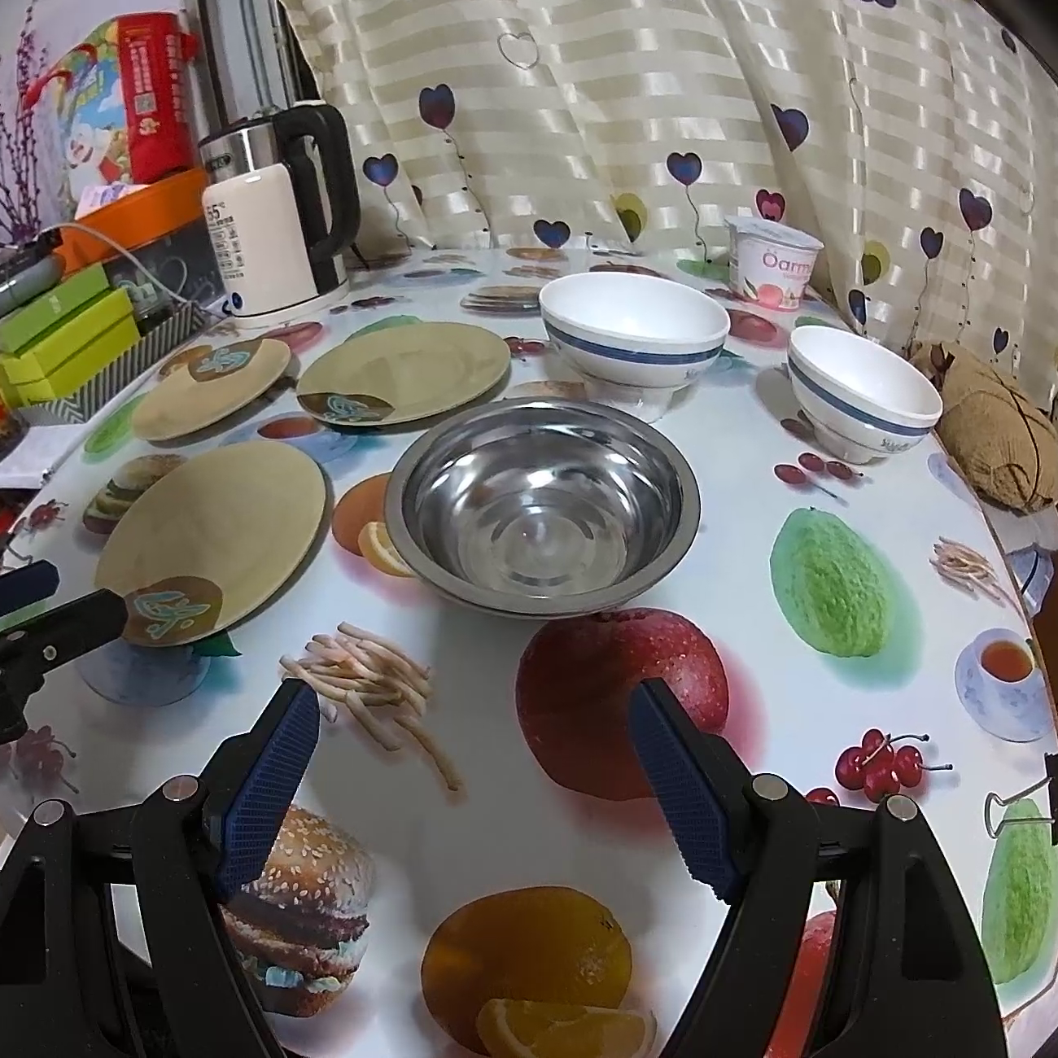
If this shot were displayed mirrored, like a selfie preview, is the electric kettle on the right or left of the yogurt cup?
right

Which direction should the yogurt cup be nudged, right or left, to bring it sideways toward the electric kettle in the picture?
left

